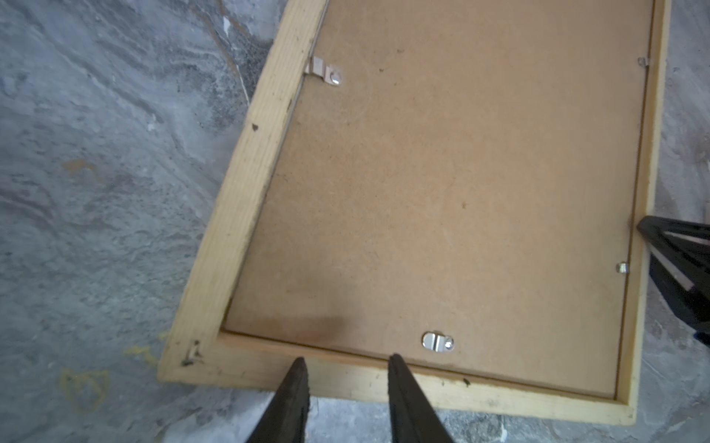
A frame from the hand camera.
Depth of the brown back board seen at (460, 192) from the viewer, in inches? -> about 5.7 inches
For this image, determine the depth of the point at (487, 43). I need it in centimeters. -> about 15.9 centimeters
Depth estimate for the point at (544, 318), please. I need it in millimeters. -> about 168 millimeters
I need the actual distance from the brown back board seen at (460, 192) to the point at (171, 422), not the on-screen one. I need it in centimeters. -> about 17.2 centimeters
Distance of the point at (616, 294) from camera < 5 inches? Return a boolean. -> false
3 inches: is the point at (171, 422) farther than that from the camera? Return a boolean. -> true
